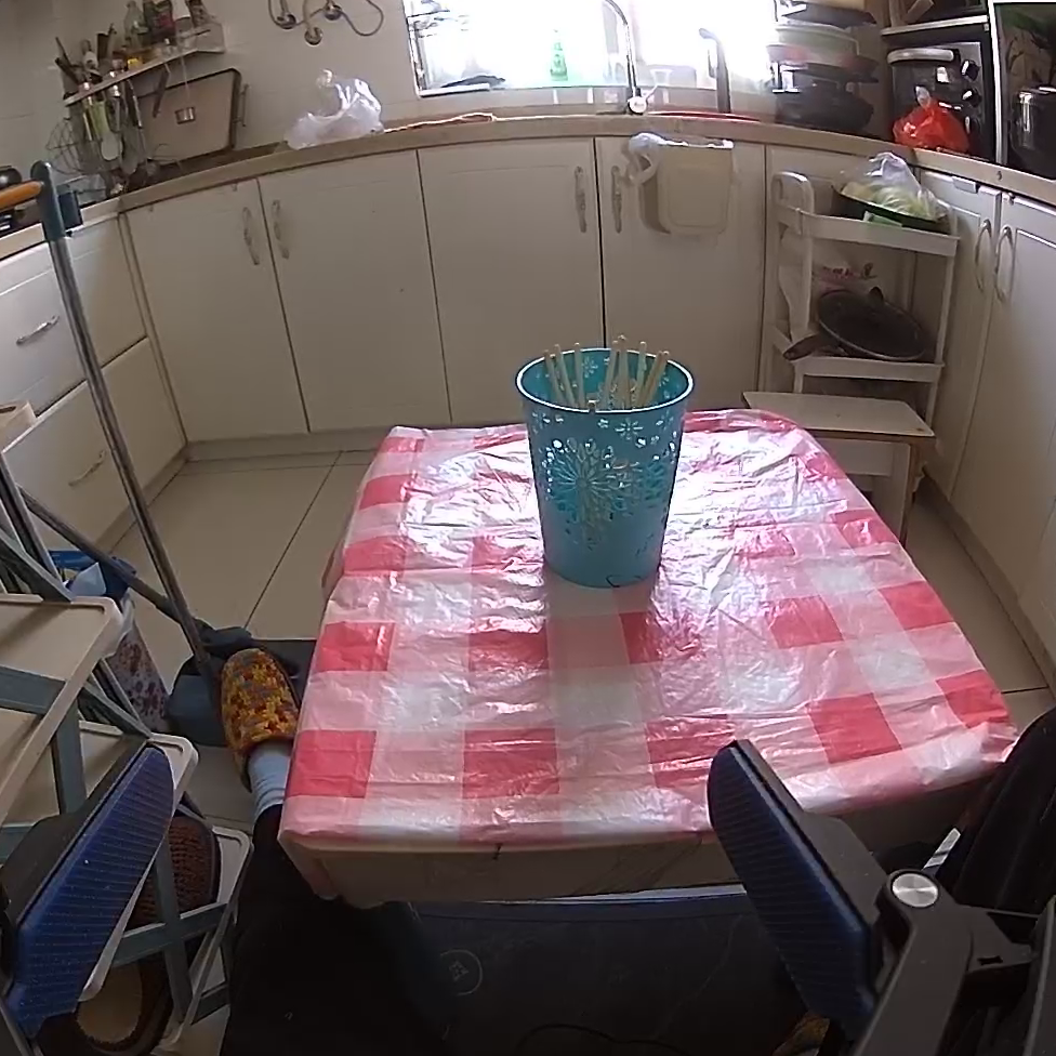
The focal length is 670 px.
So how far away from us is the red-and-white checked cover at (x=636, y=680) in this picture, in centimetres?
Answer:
43.5 centimetres
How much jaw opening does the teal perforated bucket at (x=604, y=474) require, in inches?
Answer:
4.4 inches
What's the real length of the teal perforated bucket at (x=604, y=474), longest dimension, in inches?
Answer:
7.8 inches
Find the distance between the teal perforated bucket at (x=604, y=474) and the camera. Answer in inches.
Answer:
17.8 inches
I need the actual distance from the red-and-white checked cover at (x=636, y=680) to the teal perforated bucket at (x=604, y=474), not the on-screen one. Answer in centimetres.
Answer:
14.4 centimetres
